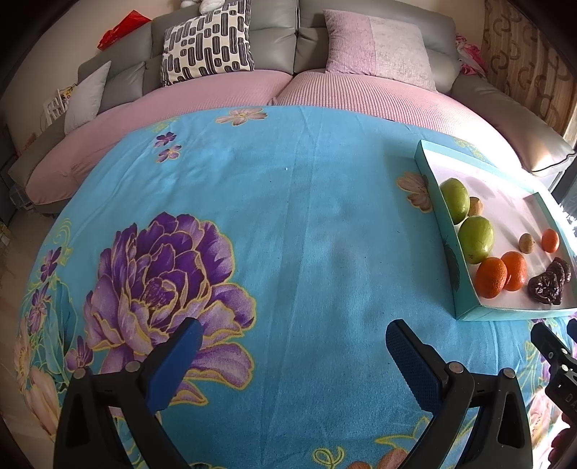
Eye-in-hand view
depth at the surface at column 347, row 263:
16.4cm
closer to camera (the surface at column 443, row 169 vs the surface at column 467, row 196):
the surface at column 467, row 196
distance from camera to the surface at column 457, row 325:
13.1cm
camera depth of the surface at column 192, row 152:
25.7cm
